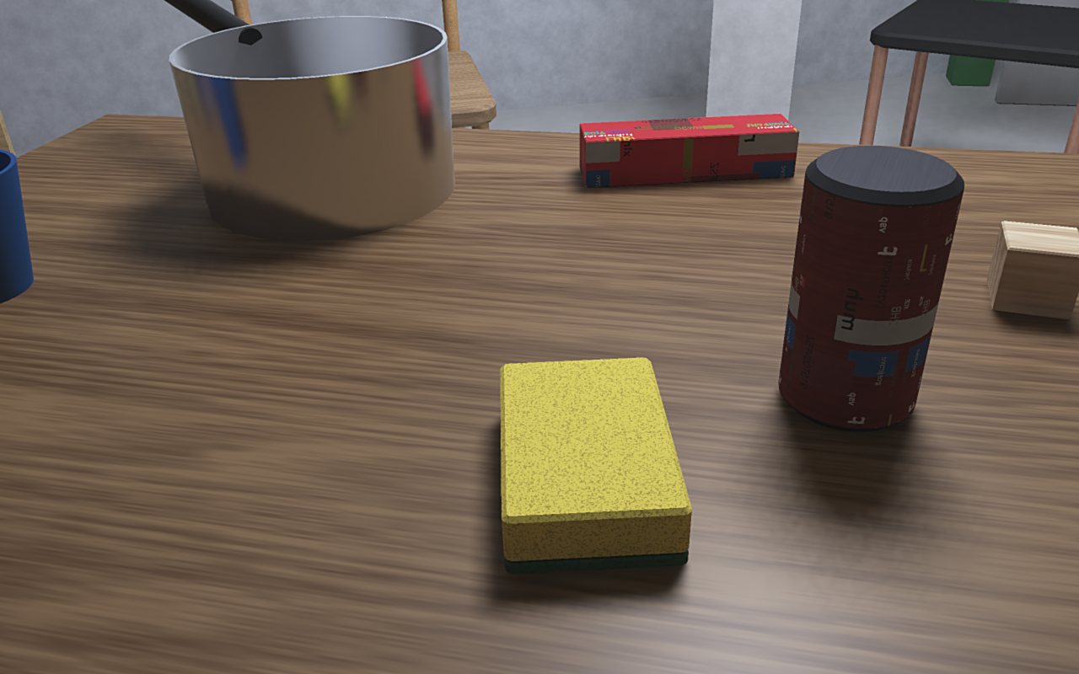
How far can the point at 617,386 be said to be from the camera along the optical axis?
41.9 centimetres

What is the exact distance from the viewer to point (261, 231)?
2.115ft

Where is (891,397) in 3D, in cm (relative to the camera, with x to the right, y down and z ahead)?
(16.3, 2.8, 41.9)

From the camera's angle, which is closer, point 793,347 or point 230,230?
point 793,347

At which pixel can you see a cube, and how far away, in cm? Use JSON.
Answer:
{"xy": [1035, 270], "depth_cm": 50.8}

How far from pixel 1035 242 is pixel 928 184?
0.595ft

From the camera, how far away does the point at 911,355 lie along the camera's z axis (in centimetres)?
41.0

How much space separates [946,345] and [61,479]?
45.6 centimetres

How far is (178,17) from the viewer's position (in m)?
2.656

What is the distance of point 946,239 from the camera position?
386mm

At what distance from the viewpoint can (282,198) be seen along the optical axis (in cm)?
62.5

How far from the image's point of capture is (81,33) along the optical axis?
8.624 ft

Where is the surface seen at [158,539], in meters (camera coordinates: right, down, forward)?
(-0.161, 0.086, 0.382)

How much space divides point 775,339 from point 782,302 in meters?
0.046

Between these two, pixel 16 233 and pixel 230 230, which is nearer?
pixel 16 233

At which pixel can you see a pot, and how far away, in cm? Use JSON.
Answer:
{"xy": [316, 125], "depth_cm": 59.9}

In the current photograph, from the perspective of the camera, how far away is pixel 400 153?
0.637m

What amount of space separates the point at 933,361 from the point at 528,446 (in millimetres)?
241

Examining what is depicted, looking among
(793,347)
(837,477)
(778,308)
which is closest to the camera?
(837,477)
